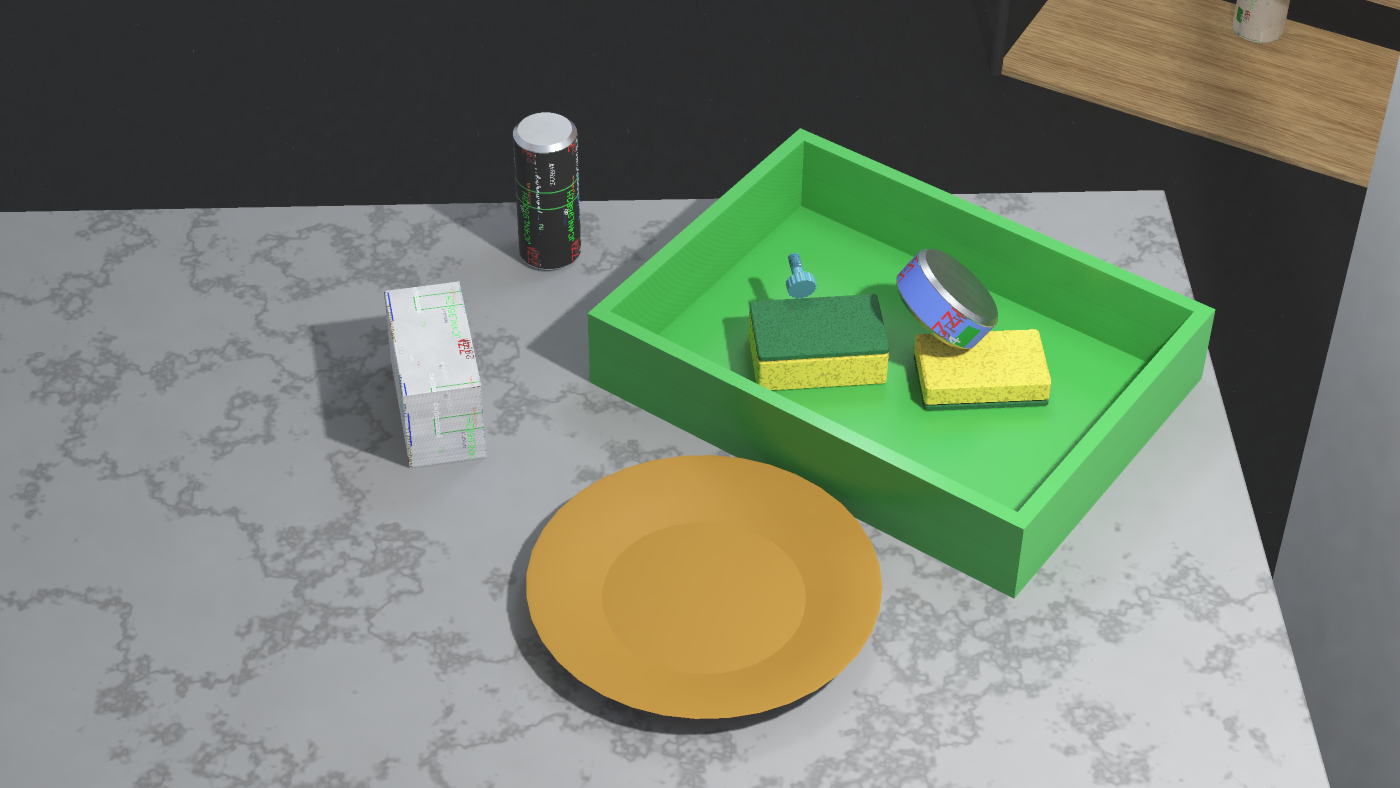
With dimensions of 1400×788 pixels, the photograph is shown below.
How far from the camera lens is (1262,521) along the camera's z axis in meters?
2.925

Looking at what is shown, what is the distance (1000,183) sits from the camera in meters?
3.382

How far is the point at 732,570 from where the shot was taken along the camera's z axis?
188.3 cm

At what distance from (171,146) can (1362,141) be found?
1633 mm

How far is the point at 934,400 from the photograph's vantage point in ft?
6.575

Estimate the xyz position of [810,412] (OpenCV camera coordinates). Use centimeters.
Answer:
(8.4, 1.4, 190.6)

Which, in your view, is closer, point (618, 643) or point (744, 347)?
point (618, 643)

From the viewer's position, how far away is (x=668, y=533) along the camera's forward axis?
6.269ft

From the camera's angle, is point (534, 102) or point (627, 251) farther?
point (534, 102)

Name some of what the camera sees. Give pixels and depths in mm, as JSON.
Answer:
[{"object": "can", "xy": [947, 299], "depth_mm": 1972}]

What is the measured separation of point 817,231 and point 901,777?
594 millimetres

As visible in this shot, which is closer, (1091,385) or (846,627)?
(846,627)

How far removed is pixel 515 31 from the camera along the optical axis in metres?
3.631

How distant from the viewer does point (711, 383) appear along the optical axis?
1943 millimetres

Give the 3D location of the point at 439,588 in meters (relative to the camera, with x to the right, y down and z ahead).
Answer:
(-0.195, 0.145, 1.873)

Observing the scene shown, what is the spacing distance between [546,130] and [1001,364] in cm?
41.9

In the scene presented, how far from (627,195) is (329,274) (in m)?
1.253

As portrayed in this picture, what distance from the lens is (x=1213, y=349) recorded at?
10.308 ft
